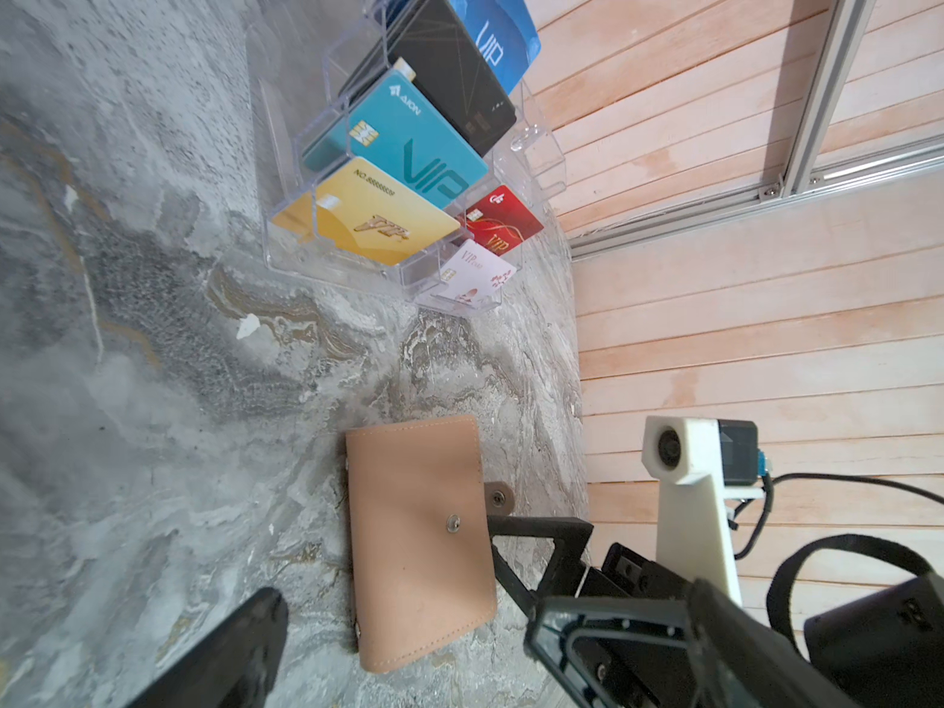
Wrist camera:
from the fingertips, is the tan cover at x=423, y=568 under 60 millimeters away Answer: Nope.
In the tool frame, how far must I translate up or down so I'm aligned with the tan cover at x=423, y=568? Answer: 86 millimeters down.
